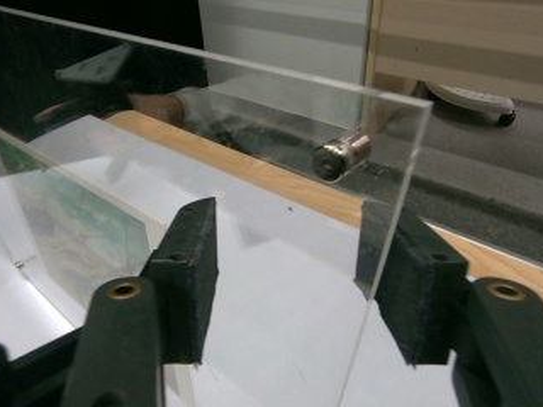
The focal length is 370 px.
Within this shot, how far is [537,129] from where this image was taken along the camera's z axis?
1.551m

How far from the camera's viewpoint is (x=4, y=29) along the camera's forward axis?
0.172 metres

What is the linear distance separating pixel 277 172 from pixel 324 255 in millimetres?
22

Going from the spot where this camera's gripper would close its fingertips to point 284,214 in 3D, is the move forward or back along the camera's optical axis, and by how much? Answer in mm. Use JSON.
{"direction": "back", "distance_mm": 23}

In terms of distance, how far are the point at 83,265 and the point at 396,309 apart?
0.209 metres

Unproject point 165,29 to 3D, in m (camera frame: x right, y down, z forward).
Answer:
(-0.351, -0.575, 1.202)

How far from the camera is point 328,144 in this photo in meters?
0.076

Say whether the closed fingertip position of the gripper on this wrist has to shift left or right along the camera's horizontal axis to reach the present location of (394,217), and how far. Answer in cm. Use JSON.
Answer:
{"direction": "right", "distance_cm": 1.9}

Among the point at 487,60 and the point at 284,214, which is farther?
the point at 487,60

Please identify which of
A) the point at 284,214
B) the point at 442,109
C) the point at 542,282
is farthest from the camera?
the point at 442,109

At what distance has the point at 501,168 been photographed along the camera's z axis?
1379 millimetres

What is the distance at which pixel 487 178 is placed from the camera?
4.406 feet

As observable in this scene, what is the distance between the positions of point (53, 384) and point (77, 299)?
0.790ft

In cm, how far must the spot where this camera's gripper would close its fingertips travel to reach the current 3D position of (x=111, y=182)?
9.7

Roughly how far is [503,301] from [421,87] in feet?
6.460

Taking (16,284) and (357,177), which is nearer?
(357,177)

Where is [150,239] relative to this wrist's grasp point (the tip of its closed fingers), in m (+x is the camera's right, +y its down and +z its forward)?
(-0.059, 0.010, 0.050)

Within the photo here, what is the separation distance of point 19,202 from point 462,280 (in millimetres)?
288

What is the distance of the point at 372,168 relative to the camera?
0.072 meters

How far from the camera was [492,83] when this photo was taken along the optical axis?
1139 millimetres

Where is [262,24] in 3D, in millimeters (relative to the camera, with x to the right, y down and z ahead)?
(-37, -696, 1427)

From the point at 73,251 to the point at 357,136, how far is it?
0.219 meters

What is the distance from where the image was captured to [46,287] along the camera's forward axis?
0.316 meters

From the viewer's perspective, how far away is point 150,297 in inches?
2.53

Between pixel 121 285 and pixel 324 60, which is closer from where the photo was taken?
pixel 121 285

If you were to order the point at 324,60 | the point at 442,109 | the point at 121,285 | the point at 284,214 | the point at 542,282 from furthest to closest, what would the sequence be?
the point at 442,109 → the point at 324,60 → the point at 542,282 → the point at 284,214 → the point at 121,285

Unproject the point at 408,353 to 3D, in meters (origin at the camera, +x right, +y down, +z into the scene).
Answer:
(0.029, 0.032, 0.080)
